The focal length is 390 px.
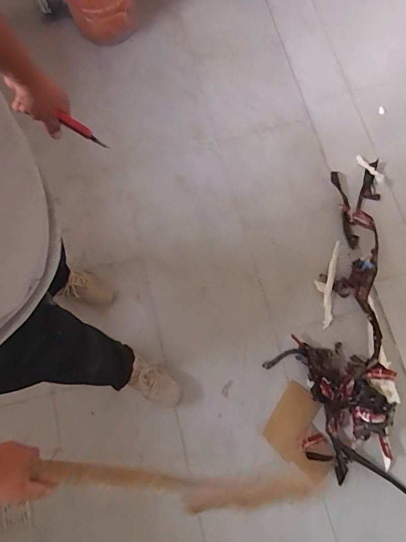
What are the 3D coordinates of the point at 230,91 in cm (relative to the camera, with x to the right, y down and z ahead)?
(11.8, -76.7, 164.0)

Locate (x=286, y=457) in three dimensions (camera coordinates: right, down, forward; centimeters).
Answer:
(27.4, 60.9, 131.3)

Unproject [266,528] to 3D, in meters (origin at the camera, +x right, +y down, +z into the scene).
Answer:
(0.207, 0.830, 1.303)

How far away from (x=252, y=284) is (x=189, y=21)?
3.924 feet

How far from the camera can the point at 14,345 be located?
72.9cm

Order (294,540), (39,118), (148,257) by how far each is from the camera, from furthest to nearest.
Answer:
(148,257) → (294,540) → (39,118)

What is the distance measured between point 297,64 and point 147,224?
3.125 feet

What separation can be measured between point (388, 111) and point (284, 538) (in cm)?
162.7

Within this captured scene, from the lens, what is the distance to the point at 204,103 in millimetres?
1646

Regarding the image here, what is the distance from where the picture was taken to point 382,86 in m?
1.634

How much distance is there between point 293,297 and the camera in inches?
57.86

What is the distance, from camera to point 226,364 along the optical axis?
4.634 feet

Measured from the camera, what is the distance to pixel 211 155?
5.283 feet

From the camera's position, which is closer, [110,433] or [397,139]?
[110,433]

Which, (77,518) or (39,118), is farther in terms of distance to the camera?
(77,518)

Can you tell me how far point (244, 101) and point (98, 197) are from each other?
0.736 metres

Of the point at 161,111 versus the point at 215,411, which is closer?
the point at 215,411

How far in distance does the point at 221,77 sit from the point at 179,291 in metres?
0.943

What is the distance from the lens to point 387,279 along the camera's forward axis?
4.837 ft

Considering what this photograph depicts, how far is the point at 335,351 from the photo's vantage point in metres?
1.382

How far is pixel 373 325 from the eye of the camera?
1.356 meters

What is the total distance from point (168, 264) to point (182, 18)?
1109 millimetres

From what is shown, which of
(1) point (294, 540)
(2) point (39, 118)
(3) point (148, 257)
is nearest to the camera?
(2) point (39, 118)
